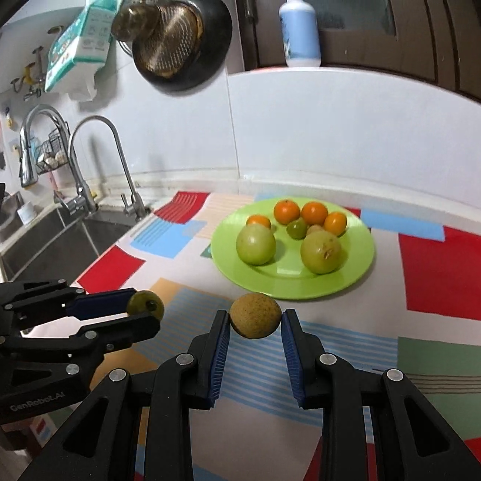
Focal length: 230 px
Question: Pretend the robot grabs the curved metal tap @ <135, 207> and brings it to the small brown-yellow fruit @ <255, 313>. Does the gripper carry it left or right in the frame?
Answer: right

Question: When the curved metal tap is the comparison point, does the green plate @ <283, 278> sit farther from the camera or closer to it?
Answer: closer

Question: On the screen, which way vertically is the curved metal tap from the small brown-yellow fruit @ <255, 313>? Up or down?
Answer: up

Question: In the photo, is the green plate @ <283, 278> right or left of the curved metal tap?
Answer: right

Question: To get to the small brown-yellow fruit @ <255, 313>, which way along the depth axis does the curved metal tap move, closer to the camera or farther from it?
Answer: closer

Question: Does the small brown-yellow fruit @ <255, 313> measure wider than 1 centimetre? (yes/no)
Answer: Yes.

